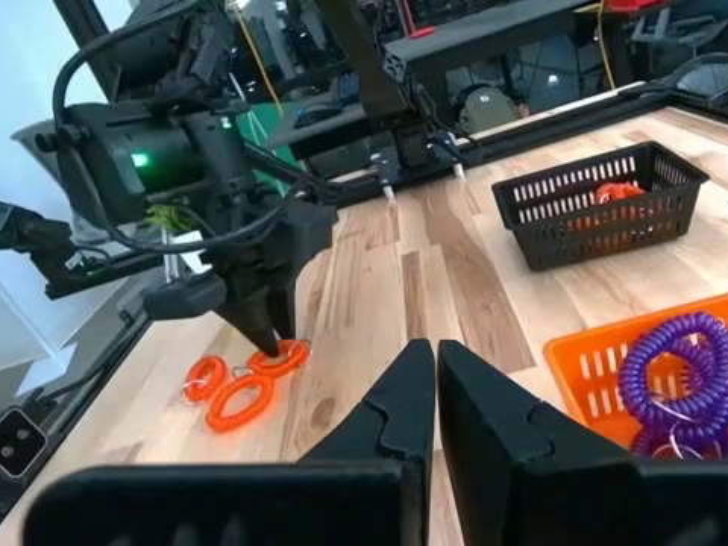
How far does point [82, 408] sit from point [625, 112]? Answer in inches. roughly 30.4 in
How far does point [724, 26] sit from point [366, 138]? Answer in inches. roughly 120.4 in
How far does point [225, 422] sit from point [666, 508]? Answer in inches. roughly 15.0 in
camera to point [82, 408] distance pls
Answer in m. 0.486 m or so.
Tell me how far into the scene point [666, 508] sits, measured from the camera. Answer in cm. I'd estimate 3.4 cm.
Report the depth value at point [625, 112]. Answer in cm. I'd estimate 68.8 cm.
